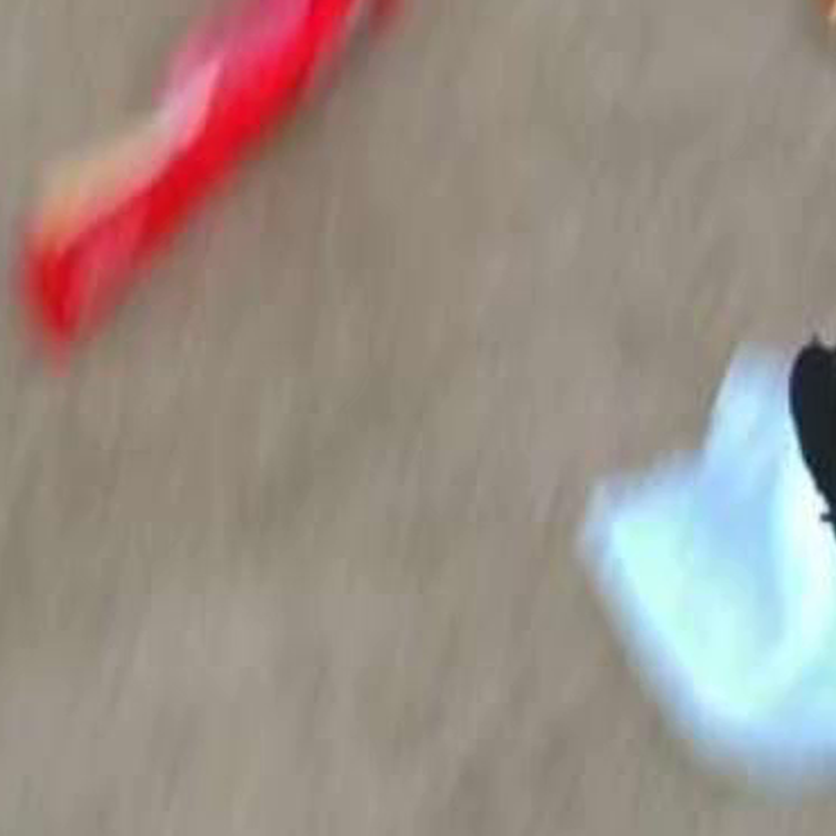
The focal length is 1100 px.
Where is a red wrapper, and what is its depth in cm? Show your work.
Location: (120, 199)
Edges: (166, 77), (245, 152)
Span in the image = √((245 - 166)² + (152 - 77)²) = 109 px
Physical span ≈ 4.7 cm
Distance from the camera = focal length × physical span / span in the image = 1100 × 4.7 / 109 = 47.4 cm
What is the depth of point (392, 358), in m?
0.471
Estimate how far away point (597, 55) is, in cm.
55.3
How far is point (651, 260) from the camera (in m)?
0.492
